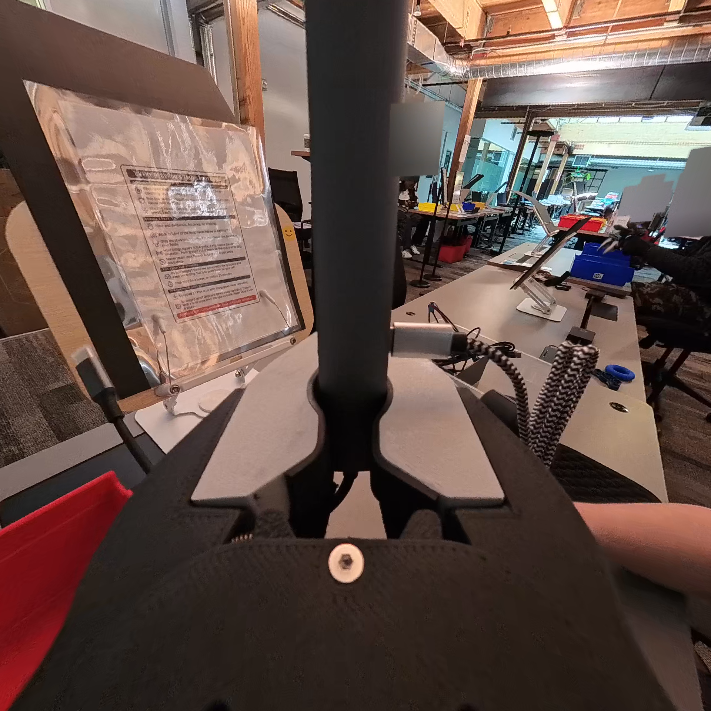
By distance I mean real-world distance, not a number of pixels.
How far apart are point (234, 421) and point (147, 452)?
1.571ft

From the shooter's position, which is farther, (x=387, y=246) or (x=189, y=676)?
(x=387, y=246)

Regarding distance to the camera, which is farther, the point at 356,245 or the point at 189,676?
the point at 356,245

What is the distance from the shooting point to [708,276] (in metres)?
1.404

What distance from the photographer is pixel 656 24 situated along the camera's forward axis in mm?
3738

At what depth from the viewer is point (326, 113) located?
64 mm

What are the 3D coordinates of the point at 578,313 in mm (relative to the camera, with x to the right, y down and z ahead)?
(961, -181, 1285)

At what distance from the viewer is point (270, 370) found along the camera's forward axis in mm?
102

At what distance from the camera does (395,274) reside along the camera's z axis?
4.478 feet

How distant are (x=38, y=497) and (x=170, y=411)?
6.98 inches

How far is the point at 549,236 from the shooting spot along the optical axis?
2020 mm

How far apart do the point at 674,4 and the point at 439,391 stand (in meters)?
6.296

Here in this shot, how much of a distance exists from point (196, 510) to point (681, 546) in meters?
0.467

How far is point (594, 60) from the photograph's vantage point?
411.1 centimetres

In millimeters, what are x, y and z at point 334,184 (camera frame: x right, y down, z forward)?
(-5, -39, 69)

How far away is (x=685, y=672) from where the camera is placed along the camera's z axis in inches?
11.55
